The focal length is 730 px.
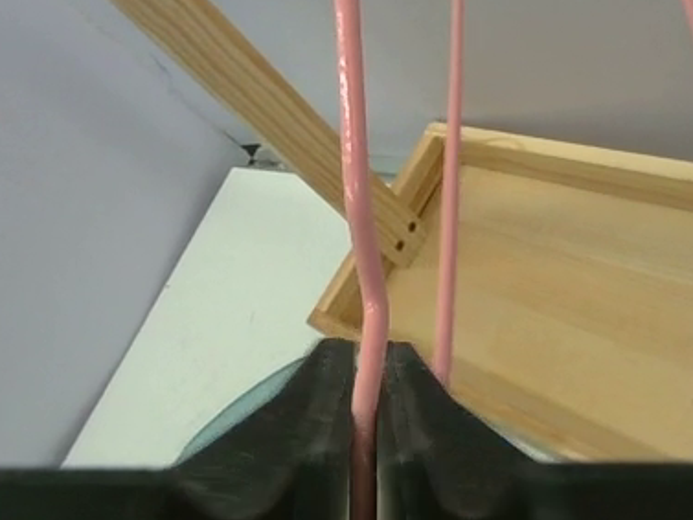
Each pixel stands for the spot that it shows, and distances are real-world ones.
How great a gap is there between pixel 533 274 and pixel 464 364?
0.319 feet

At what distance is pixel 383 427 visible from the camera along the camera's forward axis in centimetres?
10.4

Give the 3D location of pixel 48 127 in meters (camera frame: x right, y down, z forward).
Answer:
(-0.343, -0.153, 0.840)

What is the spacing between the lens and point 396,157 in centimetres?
81.0

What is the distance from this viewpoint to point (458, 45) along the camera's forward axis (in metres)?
0.567

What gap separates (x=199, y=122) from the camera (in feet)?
3.201

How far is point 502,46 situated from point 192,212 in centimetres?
54.8

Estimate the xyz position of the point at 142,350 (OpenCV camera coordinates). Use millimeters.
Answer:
(-253, 112, 909)

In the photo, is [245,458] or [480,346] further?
[480,346]

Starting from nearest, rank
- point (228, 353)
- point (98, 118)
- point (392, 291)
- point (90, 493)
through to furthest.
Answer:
point (90, 493) < point (392, 291) < point (228, 353) < point (98, 118)

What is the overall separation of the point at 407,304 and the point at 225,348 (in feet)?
0.791

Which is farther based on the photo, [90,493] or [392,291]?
[392,291]

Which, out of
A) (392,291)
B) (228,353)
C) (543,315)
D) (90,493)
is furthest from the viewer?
(228,353)

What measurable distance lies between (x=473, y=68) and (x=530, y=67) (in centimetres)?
5.7

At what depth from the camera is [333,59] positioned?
2.296ft

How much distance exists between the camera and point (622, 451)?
485mm

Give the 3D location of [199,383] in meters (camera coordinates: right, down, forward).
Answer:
(-0.163, 0.137, 0.812)

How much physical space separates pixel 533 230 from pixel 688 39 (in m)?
0.223

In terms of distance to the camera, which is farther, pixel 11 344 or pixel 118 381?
pixel 118 381

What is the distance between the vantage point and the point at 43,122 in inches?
32.90

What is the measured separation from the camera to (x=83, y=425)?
911 mm

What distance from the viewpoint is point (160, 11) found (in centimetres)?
48.5

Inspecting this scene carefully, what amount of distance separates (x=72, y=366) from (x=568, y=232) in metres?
0.618
